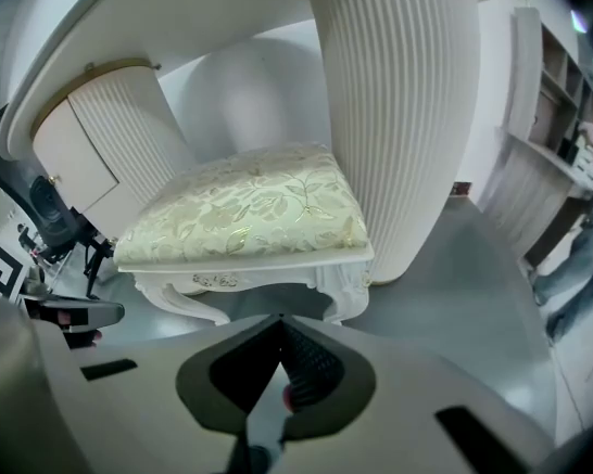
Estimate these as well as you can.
**From this vantage point, how far off is pixel (425,178)?**
26.4cm

**From this vantage point, how far off is pixel (368,258)?**
12.8cm

**From this vantage point, how far off is the stool seen at (252,210)?**
14.4cm

**From this vantage point, how far off is pixel (391,335)?**
38.9cm

